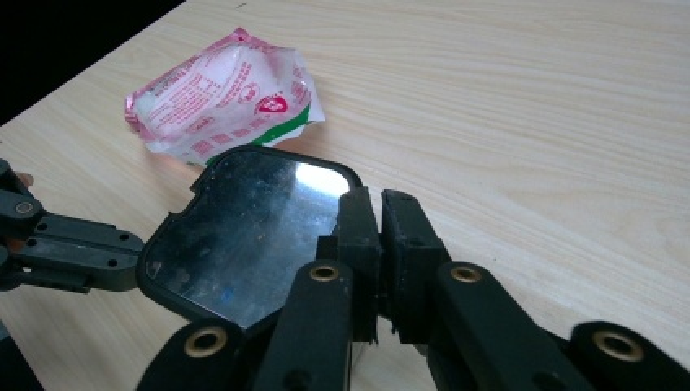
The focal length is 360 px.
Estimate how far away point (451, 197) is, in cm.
22.3
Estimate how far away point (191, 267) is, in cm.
12.6
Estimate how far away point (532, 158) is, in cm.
22.8
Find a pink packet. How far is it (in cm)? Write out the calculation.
Location: (236, 98)
Opposite edges: (151, 150), (303, 61)
Size in pixels = √((303 − 151)² + (150 − 61)²) = 176 px
Actual size ≈ 13.0 cm
Distance = focal length × actual size ÷ size in pixels = 360 × 13.0 ÷ 176 = 26.6 cm
